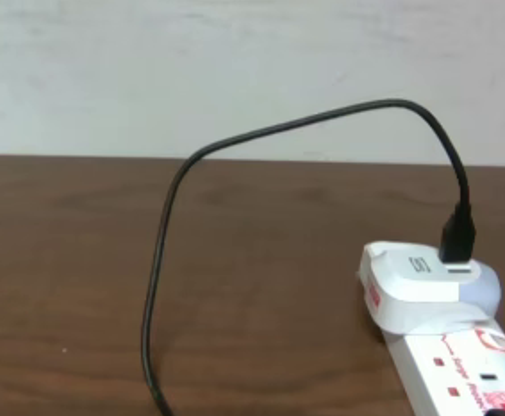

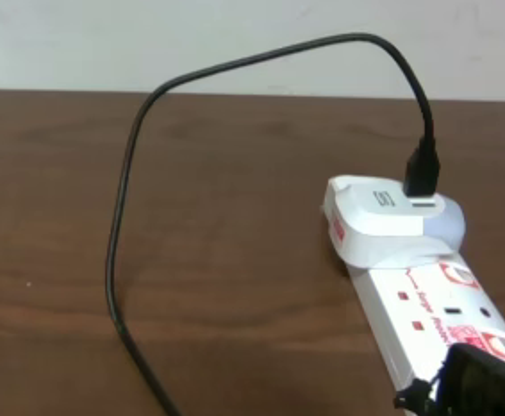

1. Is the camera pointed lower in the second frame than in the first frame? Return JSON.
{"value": "yes"}
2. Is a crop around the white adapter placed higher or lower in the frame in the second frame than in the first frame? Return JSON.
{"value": "higher"}
